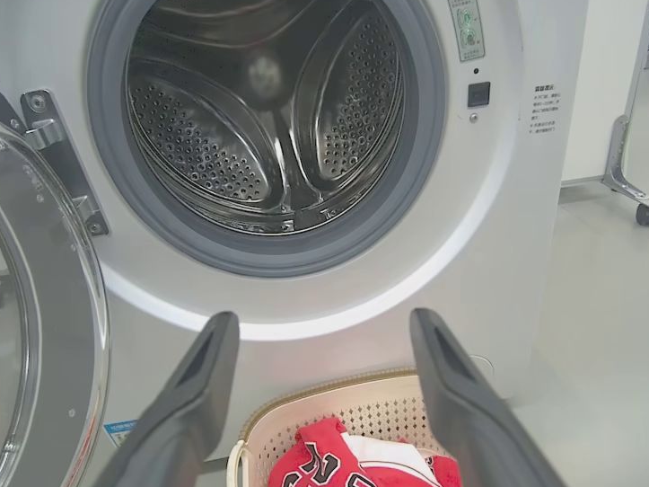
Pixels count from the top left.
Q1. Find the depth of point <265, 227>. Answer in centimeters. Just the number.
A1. 48.4

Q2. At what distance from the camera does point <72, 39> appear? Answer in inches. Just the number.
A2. 13.3

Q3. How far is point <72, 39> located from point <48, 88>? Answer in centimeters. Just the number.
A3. 4.4

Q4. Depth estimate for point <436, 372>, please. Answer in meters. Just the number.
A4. 0.084

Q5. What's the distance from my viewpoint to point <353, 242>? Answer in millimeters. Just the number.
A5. 460

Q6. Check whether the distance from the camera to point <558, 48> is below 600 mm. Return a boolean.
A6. true

